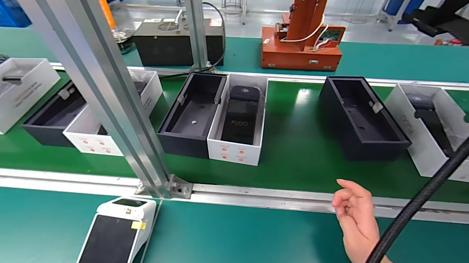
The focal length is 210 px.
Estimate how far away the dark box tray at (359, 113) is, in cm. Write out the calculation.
Opposite edges: (328, 76), (388, 160)
Real span ≈ 27.8 cm
Span in the image = √((388 - 328)² + (160 - 76)²) = 103 px
Depth = focal length · real span / span in the image = 210 · 27.8 / 103 = 56.7 cm
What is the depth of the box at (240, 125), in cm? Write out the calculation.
Opposite edges: (244, 74), (231, 162)
Real span ≈ 23.4 cm
Span in the image = √((244 - 231)² + (162 - 74)²) = 89 px
Depth = focal length · real span / span in the image = 210 · 23.4 / 89 = 55.2 cm
